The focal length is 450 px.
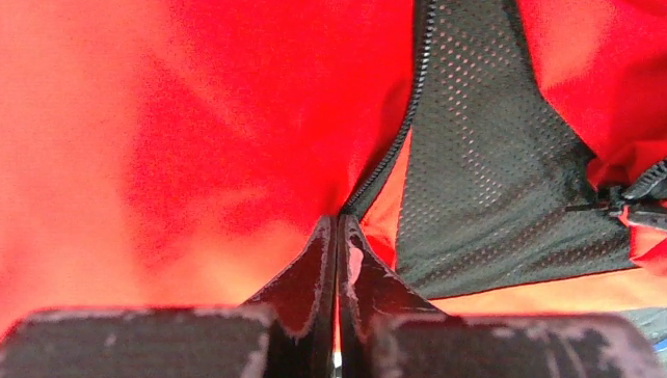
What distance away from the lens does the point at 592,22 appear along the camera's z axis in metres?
0.112

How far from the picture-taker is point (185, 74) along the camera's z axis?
13.1 centimetres

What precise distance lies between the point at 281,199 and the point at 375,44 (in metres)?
0.060

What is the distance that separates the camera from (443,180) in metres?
0.153

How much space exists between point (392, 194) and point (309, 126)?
0.038m

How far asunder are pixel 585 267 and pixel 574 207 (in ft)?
0.105

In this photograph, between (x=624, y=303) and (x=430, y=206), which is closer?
(x=430, y=206)

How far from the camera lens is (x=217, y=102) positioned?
5.36 inches

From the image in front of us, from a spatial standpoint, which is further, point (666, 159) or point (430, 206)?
point (430, 206)

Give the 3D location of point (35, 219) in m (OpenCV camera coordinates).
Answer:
(-0.100, 0.010, 0.153)

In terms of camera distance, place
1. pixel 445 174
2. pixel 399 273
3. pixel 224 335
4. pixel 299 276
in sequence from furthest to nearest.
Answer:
pixel 399 273
pixel 445 174
pixel 299 276
pixel 224 335

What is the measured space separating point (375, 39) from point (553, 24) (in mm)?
48

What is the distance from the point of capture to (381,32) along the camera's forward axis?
0.414 feet

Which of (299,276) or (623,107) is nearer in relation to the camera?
(299,276)

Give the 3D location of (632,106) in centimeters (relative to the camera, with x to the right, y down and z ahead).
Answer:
(8.4, -2.3, 12.3)

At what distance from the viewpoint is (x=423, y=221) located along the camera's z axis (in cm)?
16.2

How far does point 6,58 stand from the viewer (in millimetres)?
126

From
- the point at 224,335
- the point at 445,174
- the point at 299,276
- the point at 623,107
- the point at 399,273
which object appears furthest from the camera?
the point at 399,273

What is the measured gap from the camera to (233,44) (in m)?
0.127

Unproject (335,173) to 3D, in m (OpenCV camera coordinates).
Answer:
(0.001, -0.005, 0.149)

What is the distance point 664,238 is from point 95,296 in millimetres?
193

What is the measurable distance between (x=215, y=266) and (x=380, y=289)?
0.094 metres

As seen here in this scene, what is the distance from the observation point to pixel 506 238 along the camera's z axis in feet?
0.544
